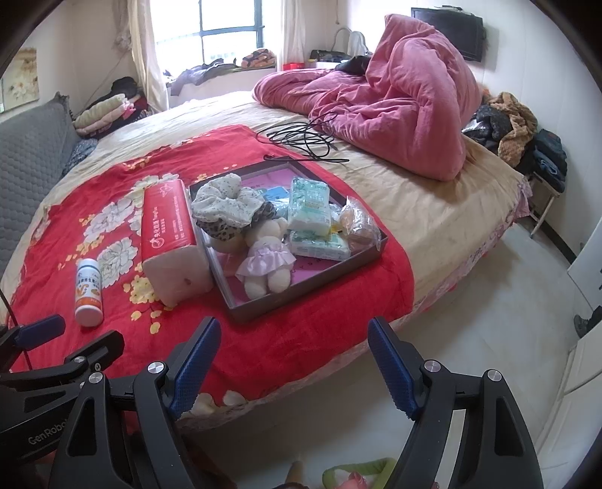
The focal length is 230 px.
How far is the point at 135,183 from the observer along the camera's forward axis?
51.2cm

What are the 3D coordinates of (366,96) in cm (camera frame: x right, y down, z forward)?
(22.2, -51.3, 58.4)

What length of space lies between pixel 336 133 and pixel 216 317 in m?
0.62

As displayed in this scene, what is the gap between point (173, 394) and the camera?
6.2 cm

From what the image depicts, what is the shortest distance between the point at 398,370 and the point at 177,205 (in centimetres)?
31.2

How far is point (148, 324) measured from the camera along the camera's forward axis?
24.0cm

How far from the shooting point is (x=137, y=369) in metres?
0.20

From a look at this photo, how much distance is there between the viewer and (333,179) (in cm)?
43.2

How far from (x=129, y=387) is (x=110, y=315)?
291 mm

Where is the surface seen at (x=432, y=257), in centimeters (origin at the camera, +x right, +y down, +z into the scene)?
(23.5, 0.0, 35.3)

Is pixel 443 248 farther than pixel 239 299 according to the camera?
Yes

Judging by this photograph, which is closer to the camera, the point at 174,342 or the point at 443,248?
the point at 174,342

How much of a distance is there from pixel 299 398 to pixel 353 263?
521 mm

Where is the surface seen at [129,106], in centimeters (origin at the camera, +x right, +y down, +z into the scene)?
(-141.1, -127.8, 125.7)

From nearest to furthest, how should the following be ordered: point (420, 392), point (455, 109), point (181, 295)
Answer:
point (420, 392)
point (181, 295)
point (455, 109)

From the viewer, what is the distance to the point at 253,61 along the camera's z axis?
217.7 centimetres

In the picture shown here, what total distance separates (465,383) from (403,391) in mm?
27

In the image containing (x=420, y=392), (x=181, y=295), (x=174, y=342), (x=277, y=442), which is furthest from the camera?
(x=277, y=442)

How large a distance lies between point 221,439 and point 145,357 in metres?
0.51

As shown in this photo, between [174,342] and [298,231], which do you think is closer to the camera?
[174,342]

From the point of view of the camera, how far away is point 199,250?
0.807 ft

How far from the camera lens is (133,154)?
712 millimetres

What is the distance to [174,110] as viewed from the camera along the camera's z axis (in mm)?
1289
